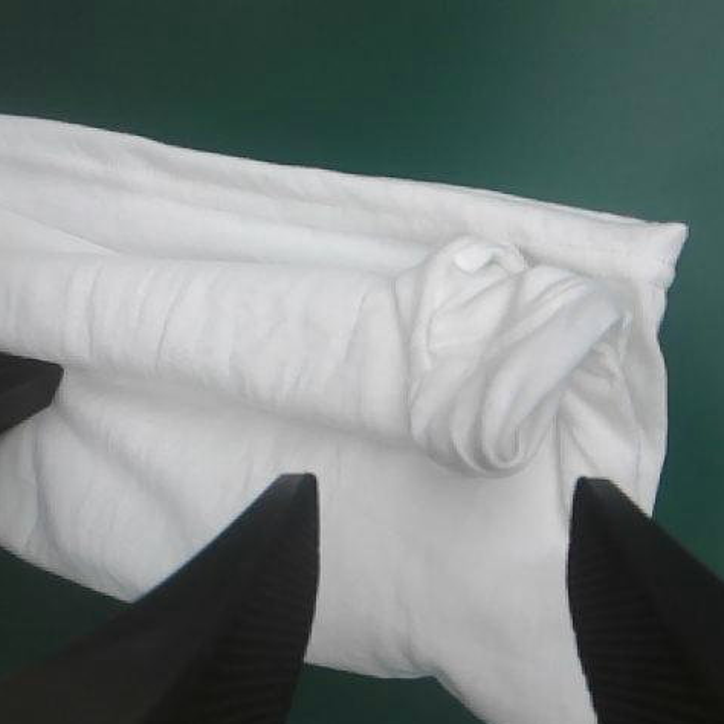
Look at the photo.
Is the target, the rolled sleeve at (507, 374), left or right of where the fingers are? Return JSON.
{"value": "right"}
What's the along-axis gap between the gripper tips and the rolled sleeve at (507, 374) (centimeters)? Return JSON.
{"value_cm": 5.4}
